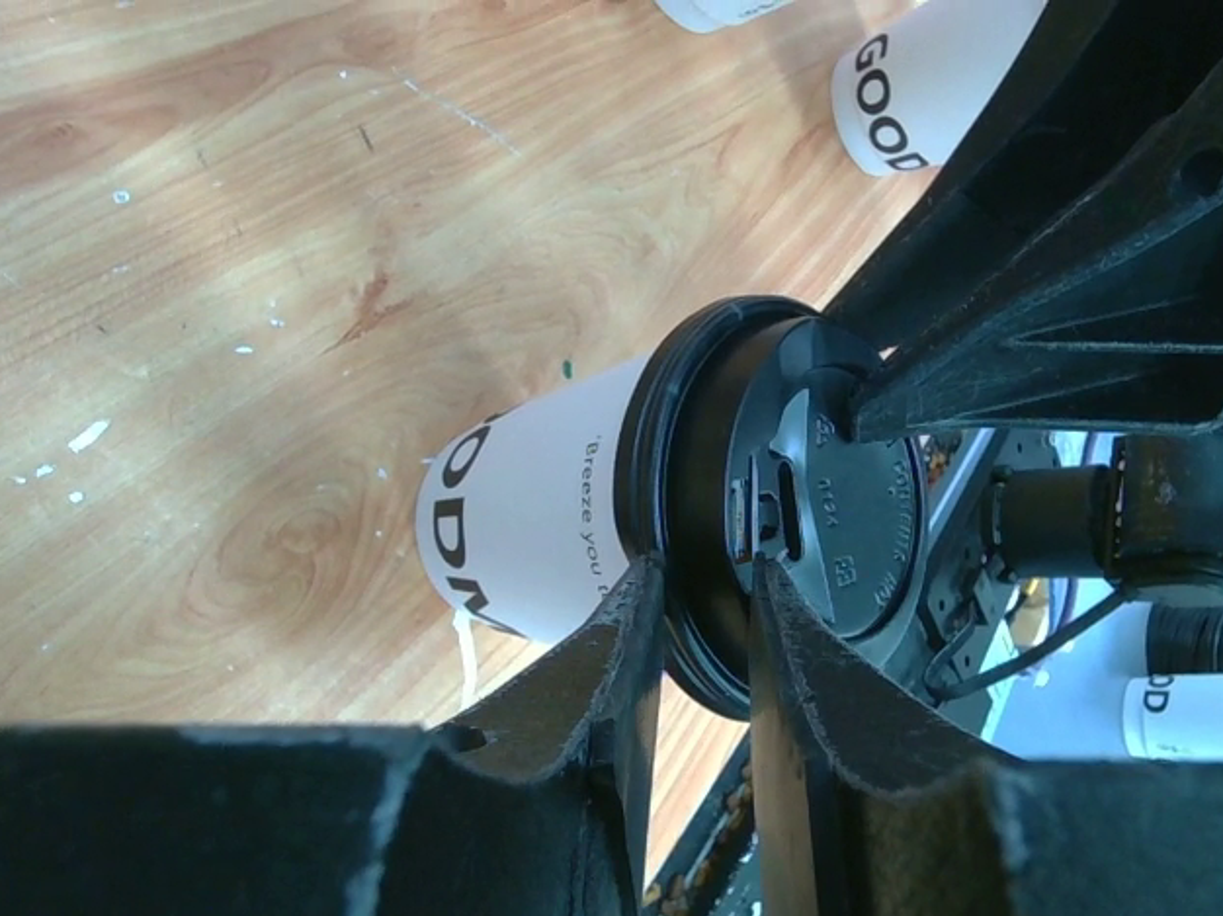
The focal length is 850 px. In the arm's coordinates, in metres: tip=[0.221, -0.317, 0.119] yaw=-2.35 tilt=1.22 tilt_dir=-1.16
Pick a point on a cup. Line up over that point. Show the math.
Cup: at (919, 77)
Going straight down, the gripper lands at: (551, 581)
Offset right in the image ≈ 0.196 m
Offset up in the image ≈ 0.230 m
Image right, in the arm's axes = (cos(yaw), sin(yaw)) = (cos(-2.35), sin(-2.35)) = (-0.703, -0.711)
Image up, in the arm's axes = (-sin(yaw), cos(yaw)) = (0.711, -0.703)
Move = offset right × image right + offset up × image up = 0.196 × (-0.703, -0.711) + 0.230 × (0.711, -0.703) = (0.026, -0.301) m
Goal = tip + move = (0.221, -0.317) + (0.026, -0.301) = (0.247, -0.618) m
Length of the move = √(0.026² + (-0.301)²) = 0.302 m
Lined up before the move (within 0.02 m)? 0.302 ≥ 0.02, so no
